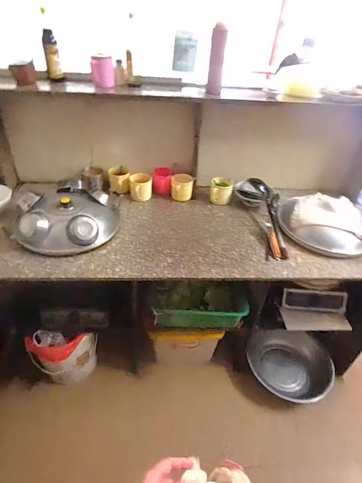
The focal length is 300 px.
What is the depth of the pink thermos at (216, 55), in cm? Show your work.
Opposite edges: (220, 22), (212, 96)
Real size parallel to the image plane ~ 27.2 cm
Apparent size = sqrt((220 - 212)**2 + (96 - 22)**2) = 74 px
Distance = focal length * real size / apparent size = 300 * 27.2 / 74 = 110.3 cm
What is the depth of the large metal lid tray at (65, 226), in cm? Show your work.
Opposite edges: (13, 226), (119, 218)
Real size parallel to the image plane ~ 40.2 cm
Apparent size = sqrt((119 - 13)**2 + (226 - 218)**2) = 106 px
Distance = focal length * real size / apparent size = 300 * 40.2 / 106 = 113.8 cm
